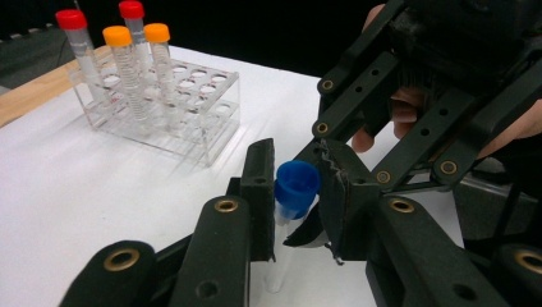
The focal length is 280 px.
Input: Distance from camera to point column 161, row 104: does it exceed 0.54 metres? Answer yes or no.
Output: No
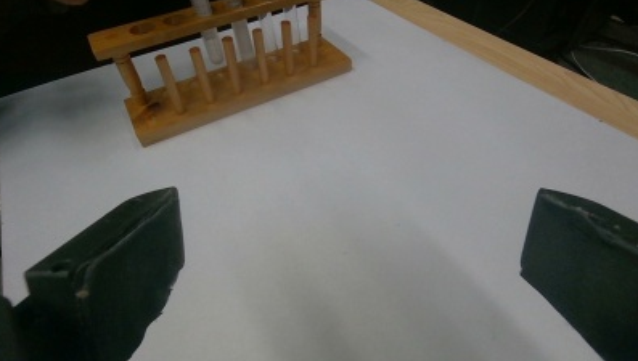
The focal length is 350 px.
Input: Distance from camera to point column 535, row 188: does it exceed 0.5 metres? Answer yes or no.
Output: No
